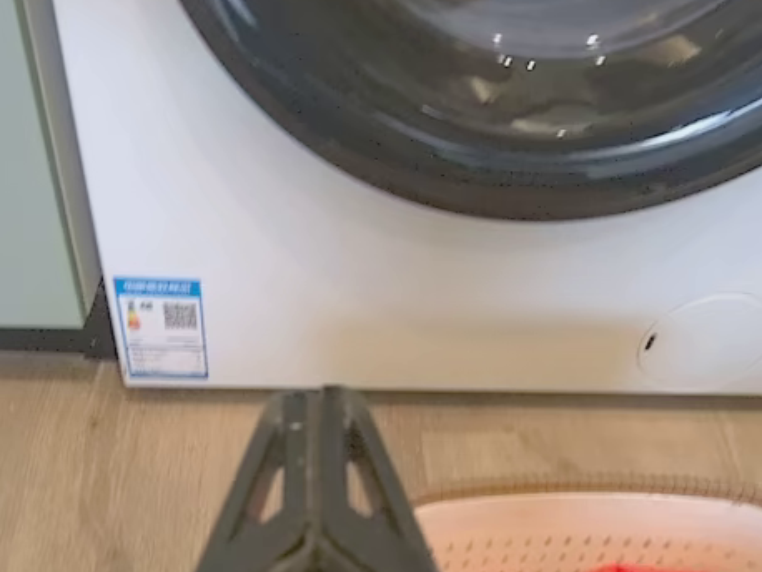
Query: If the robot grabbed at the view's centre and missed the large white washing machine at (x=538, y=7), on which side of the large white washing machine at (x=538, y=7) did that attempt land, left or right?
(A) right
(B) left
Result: B
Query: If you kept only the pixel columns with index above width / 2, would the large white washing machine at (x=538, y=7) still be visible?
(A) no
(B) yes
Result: B
